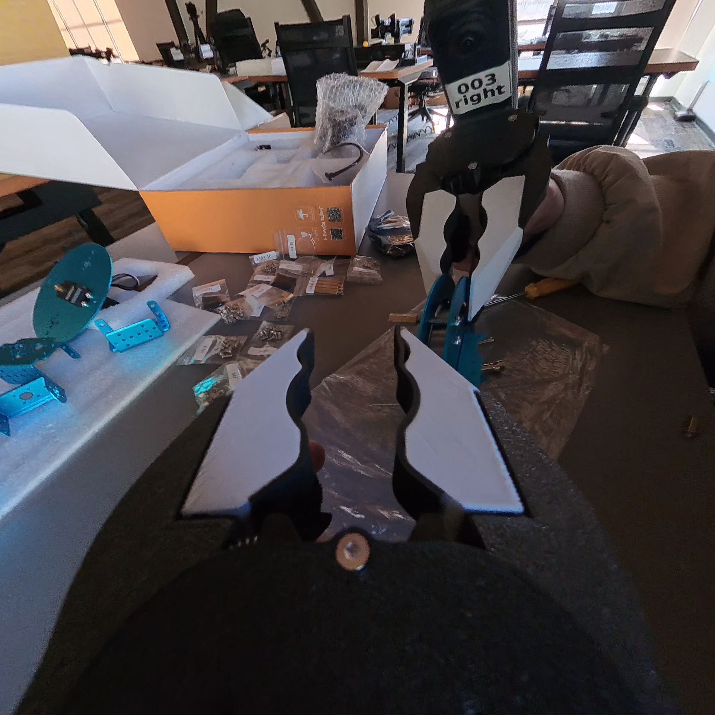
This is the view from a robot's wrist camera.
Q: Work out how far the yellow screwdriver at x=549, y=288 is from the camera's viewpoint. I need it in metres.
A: 0.324 meters
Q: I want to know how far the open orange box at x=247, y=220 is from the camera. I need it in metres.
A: 0.395 meters
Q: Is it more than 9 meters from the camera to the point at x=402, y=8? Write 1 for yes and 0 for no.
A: 0
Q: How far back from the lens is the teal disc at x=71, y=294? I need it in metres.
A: 0.312 meters
